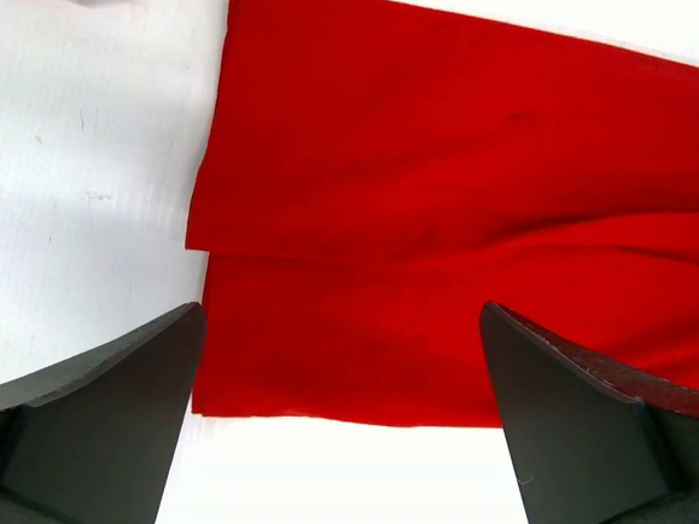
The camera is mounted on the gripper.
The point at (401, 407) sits 0.233 metres from the camera.
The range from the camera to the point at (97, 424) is 0.086 metres.
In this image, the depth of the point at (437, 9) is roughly 0.225 metres.
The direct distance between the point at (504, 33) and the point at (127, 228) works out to 0.201 metres.
